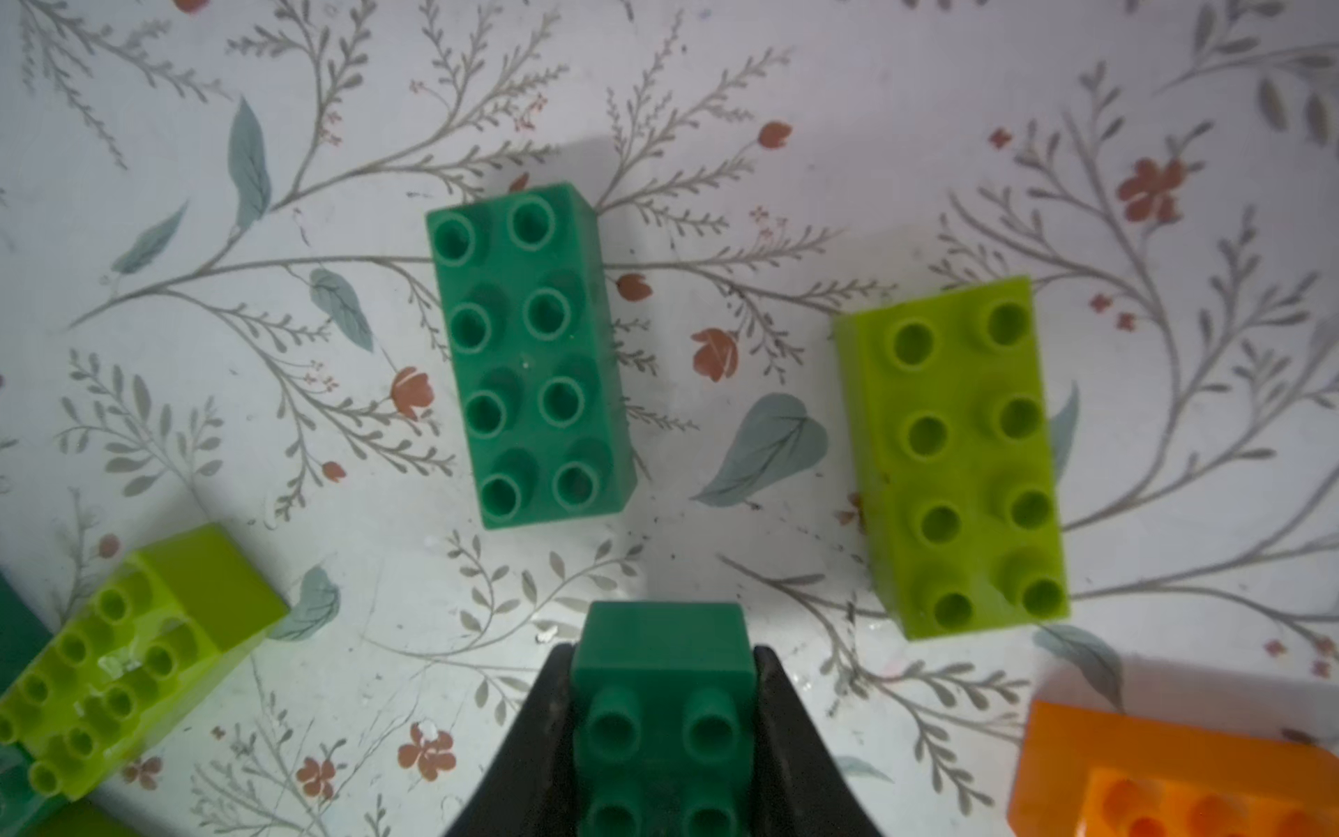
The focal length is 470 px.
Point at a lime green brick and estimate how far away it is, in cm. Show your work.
Pixel: (948, 455)
Edges: (931, 296), (980, 630)
Span in pixels = sqrt((980 - 931)**2 + (630 - 296)**2) = 338 px
Actual span ~ 6.2 cm
Depth = focal length * actual span / span in pixels = 470 * 6.2 / 338 = 8.6 cm
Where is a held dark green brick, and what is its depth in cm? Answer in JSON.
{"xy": [664, 725], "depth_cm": 7.9}
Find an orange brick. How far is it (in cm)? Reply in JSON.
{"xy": [1174, 775], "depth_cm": 9.5}
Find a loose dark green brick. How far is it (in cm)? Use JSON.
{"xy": [528, 356], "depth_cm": 9.8}
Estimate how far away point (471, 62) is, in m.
0.110
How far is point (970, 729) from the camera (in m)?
0.116
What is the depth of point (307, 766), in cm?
13.6
